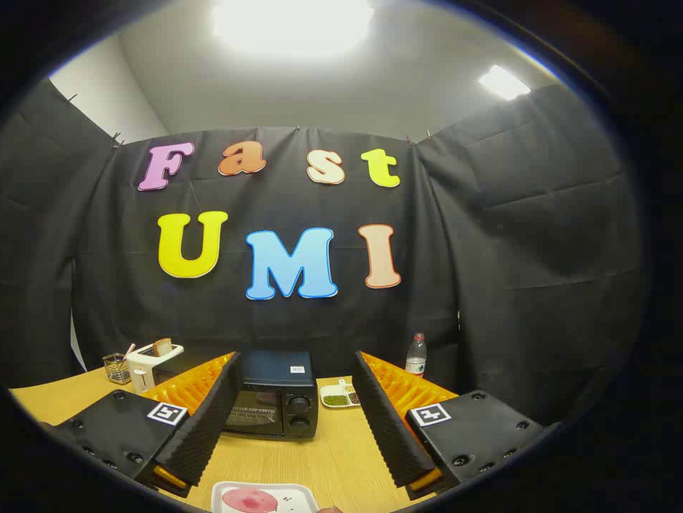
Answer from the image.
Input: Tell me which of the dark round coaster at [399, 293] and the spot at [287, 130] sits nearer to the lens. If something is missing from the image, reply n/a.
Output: n/a
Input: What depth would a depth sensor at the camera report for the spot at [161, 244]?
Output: Around 70.3 cm.
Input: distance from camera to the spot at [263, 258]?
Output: Around 80.3 cm.
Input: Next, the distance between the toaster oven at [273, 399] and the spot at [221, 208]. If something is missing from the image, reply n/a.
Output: Around 80.5 cm.
